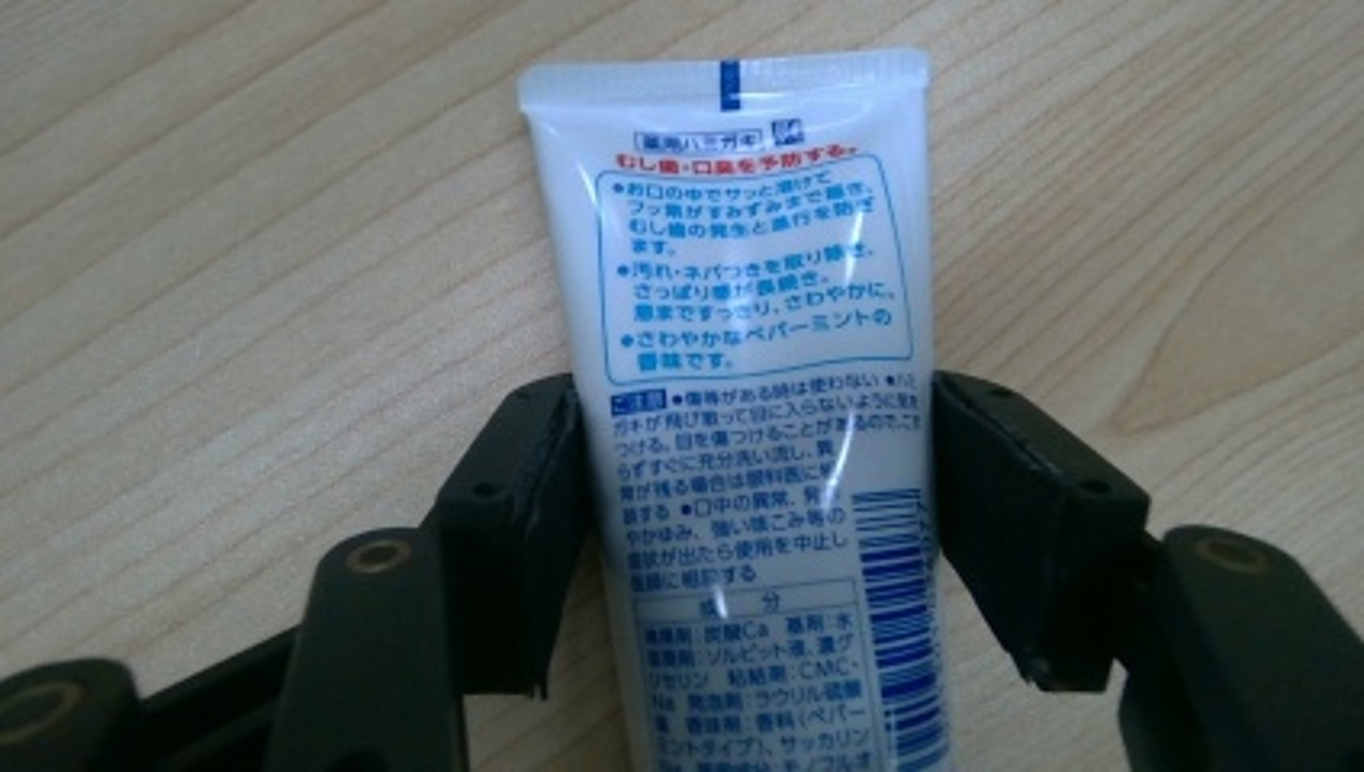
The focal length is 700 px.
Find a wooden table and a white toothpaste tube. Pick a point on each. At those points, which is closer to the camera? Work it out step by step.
Wooden table: pixel (242, 242), depth ≈ 10.7 cm
White toothpaste tube: pixel (747, 400), depth ≈ 8.2 cm
Compare the depths: 8.2 < 10.7
Closer to the camera: white toothpaste tube
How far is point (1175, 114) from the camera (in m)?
0.116
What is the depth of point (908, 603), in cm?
7.9
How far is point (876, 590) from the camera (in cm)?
7.9
